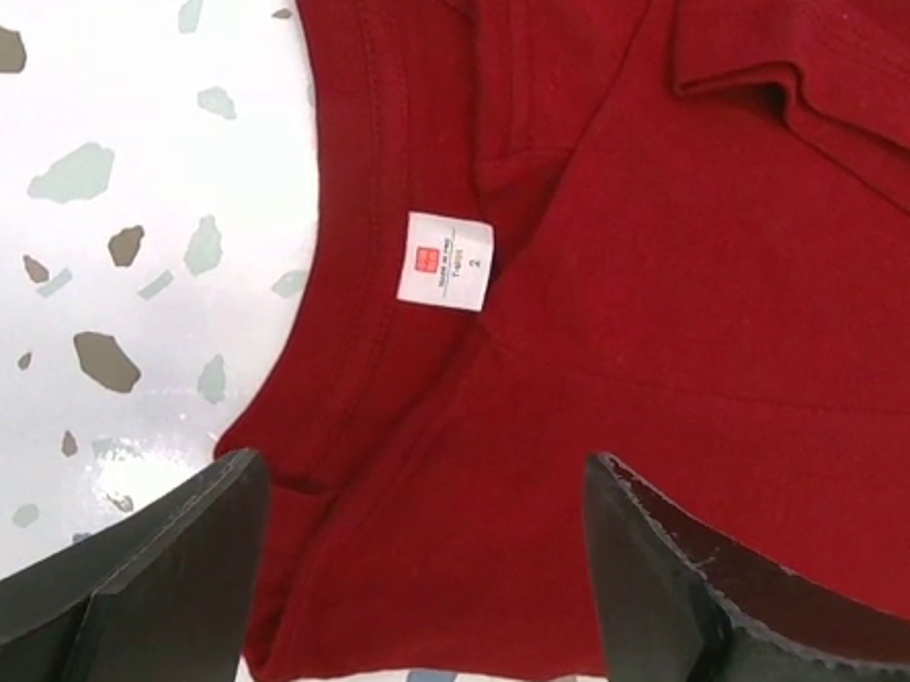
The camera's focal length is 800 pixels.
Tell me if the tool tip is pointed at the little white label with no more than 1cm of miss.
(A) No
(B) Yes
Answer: (A)
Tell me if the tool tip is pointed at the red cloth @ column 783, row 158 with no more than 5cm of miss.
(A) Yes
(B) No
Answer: (B)
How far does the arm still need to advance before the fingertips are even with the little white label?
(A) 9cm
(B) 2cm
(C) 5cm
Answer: (A)
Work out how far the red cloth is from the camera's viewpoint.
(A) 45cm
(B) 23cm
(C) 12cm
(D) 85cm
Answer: (B)
